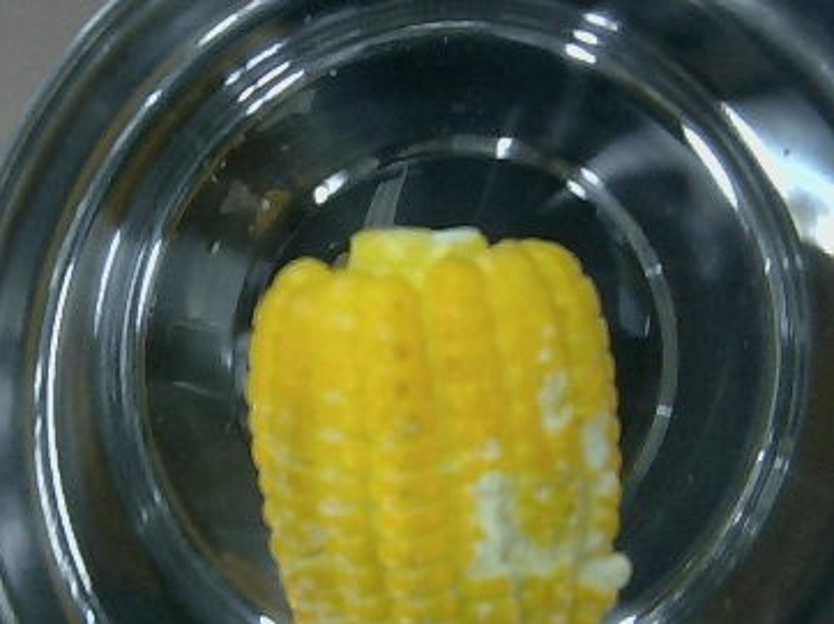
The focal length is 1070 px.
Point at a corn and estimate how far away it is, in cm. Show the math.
Location: (436, 406)
Endpoints: (284, 577), (610, 550)
Span in the image = √((610 - 284)² + (577 - 550)²) = 327 px
Physical span ≈ 4.4 cm
Distance = focal length × physical span / span in the image = 1070 × 4.4 / 327 = 14.4 cm
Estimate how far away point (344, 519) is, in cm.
13.7
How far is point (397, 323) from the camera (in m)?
0.135
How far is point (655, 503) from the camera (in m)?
0.327
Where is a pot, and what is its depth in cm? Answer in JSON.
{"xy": [595, 44], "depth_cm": 28.3}
